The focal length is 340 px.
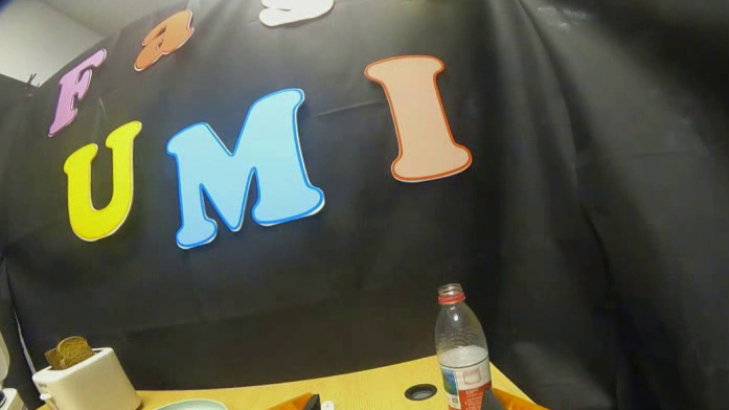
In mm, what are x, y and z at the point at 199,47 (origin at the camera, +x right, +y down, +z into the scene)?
(-434, -485, 712)

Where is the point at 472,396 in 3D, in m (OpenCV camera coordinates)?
(0.121, 0.244, 0.306)

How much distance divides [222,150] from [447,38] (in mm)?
549

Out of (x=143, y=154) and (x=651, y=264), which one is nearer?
(x=651, y=264)

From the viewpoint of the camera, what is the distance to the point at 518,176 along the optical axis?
0.590 metres

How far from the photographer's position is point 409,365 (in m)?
0.570

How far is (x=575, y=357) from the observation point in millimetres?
495

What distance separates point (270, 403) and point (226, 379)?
163mm

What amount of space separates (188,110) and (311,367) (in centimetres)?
70.0

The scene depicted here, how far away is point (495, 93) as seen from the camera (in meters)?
0.617

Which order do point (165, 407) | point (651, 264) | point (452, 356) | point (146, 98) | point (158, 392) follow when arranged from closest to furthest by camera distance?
point (452, 356), point (651, 264), point (165, 407), point (158, 392), point (146, 98)

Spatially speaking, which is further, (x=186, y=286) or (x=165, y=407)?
(x=186, y=286)

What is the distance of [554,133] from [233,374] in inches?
33.69

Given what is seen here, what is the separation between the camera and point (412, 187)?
0.609 meters

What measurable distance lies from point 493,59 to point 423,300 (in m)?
0.594

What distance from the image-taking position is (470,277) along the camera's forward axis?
0.604 metres

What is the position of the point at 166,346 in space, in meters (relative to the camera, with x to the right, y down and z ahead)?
(-0.468, 0.342, 0.609)

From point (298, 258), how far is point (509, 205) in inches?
16.48

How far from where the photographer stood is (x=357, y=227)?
610 millimetres

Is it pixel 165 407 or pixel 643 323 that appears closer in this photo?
pixel 643 323

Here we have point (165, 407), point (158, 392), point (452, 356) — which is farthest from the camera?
point (158, 392)

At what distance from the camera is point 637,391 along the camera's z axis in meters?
0.359

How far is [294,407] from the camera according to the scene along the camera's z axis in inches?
4.63
